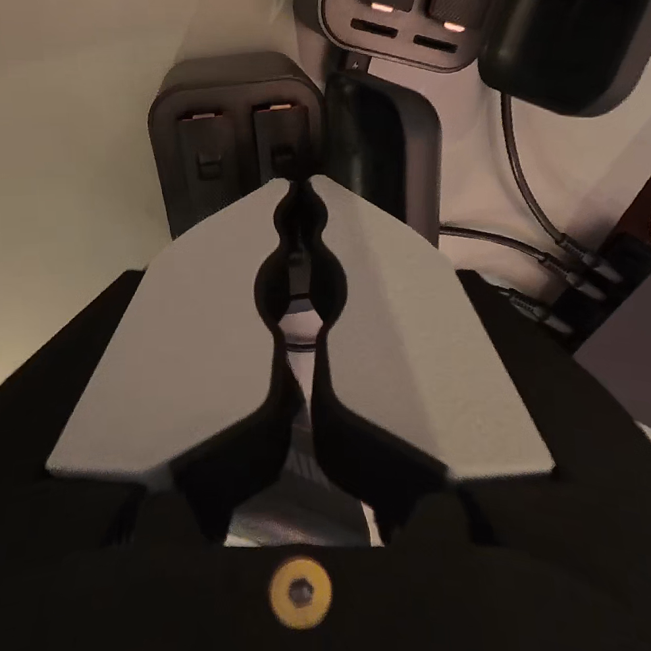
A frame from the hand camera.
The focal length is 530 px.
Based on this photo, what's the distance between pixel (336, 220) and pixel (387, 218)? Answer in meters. About 0.011 m
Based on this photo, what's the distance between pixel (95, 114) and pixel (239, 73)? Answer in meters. About 0.066 m
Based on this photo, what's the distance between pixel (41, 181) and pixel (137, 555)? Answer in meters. About 0.165 m
